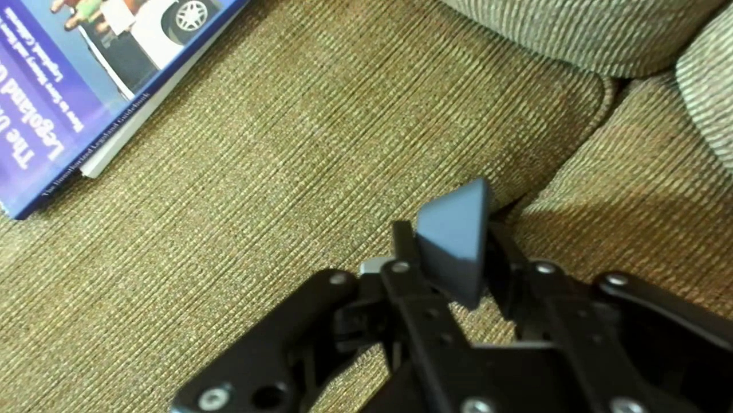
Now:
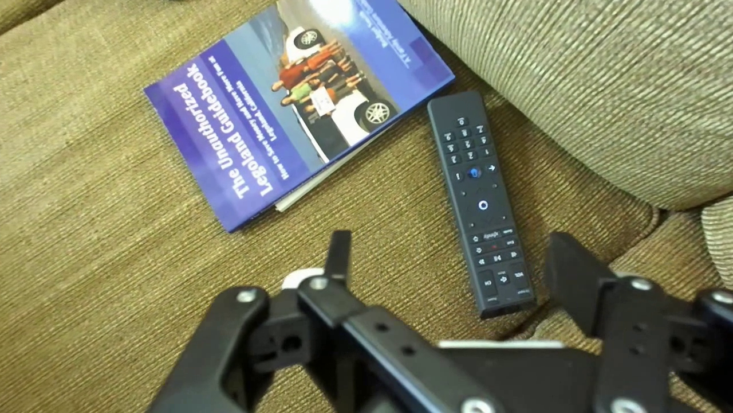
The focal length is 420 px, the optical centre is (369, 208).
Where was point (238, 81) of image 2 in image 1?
[7, 8]
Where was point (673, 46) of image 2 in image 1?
out of view
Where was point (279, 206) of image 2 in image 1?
[85, 170]
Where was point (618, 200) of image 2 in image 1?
[554, 75]
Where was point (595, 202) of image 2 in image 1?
[522, 82]
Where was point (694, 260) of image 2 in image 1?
[675, 139]
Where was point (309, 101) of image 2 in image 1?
[100, 17]
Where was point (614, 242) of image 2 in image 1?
[556, 138]
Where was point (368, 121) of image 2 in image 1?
[180, 30]
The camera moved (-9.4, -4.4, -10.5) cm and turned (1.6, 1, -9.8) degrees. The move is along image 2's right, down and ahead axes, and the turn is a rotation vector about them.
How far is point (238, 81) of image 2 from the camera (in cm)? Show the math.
Match in image 1: (7, 8)
Lens distortion: small
Without the rotation = (7, 8) rotated by (-1.6, -1, 9.8) degrees = (38, -40)
Parallax in x = 38 - 238 = -200 px
Pixels from centre = 38 - 369 = -331 px
Depth = (focal length * move right - pixels from centre * move ahead) / parallax = (420 * (-9.4) - (-331) * (-10.5)) / (-200) = (-3948 - 3475.5) / (-200) = -7423.5 / (-200) = 37.1 cm
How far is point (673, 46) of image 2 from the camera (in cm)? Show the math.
Match in image 1: out of view, so can't triangulate
Depth by eye ≈ 20.2 cm
